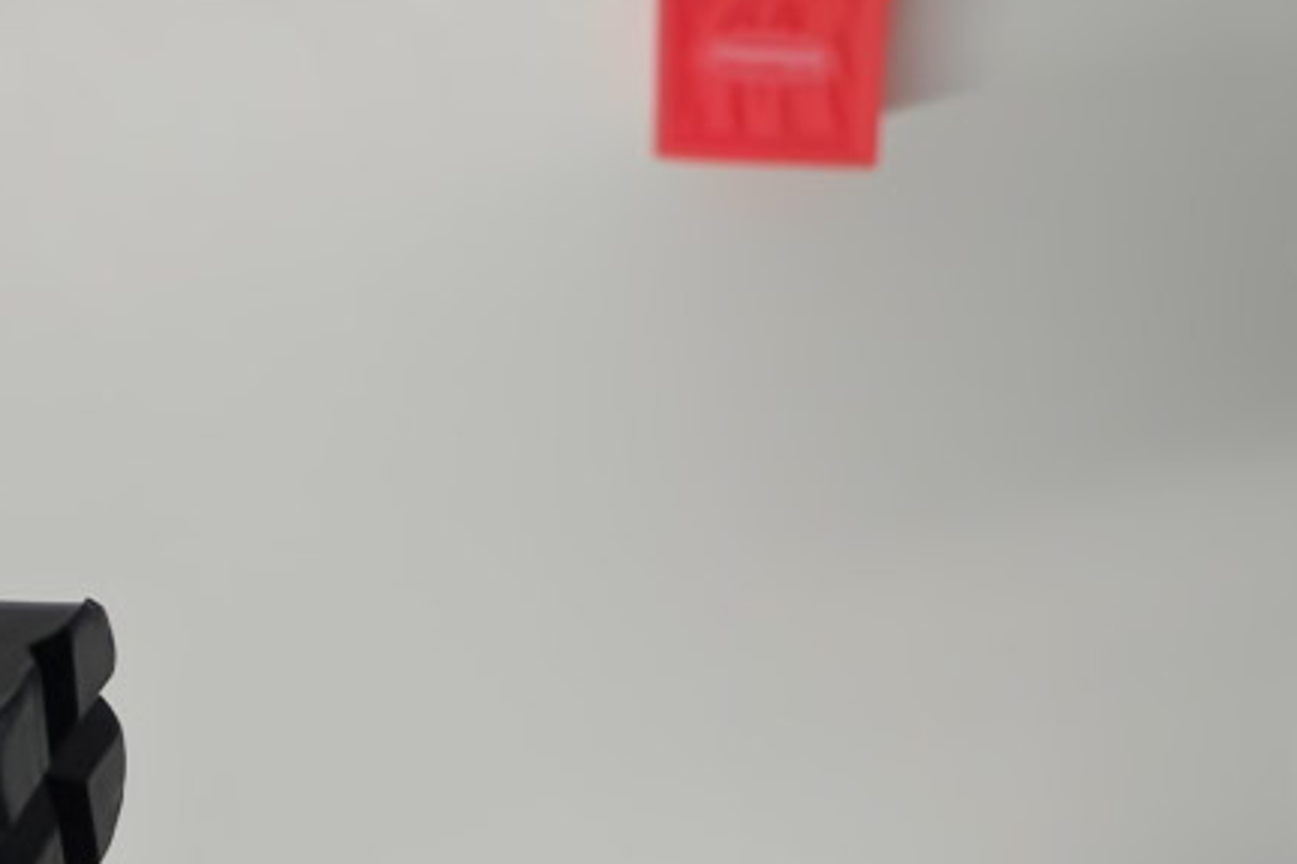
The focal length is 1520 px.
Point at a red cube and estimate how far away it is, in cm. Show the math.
Location: (771, 1)
Edge pixels: (659, 36), (885, 44)
Size in pixels = sqrt((885 - 659)**2 + (44 - 36)**2) = 226 px
Actual size ~ 5.3 cm
Distance from the camera = focal length * actual size / size in pixels = 1520 * 5.3 / 226 = 35.6 cm
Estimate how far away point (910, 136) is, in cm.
41.5
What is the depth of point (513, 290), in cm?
43.0
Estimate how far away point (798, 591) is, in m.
0.456
